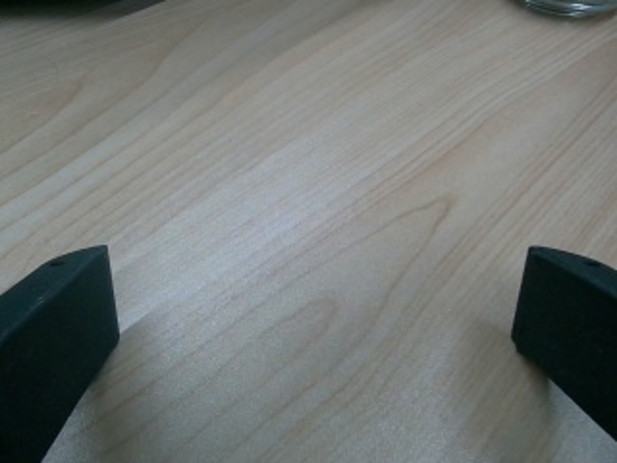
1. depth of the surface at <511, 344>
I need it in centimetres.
7.8 centimetres.
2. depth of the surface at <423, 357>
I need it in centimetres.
7.5 centimetres.
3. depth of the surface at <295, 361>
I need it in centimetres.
7.3 centimetres.
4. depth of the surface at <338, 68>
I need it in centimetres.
13.1 centimetres.
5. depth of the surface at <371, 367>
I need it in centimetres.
7.4 centimetres.
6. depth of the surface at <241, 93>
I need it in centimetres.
12.0 centimetres.
